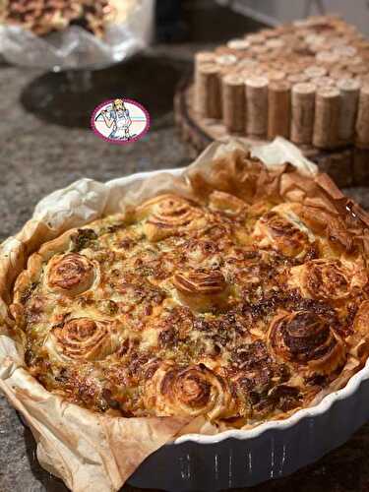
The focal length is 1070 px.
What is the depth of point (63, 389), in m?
0.763
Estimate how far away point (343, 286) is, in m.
0.815
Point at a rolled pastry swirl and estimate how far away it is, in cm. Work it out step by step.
Location: (188, 392)
Endpoints: (146, 387), (231, 399)
Apparent size = √((231 - 146)² + (399 - 387)²) = 86 px
True size ≈ 6.0 cm
Depth = focal length · true size / apparent size = 1070 · 6.0 / 86 = 74.7 cm
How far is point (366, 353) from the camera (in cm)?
76.2
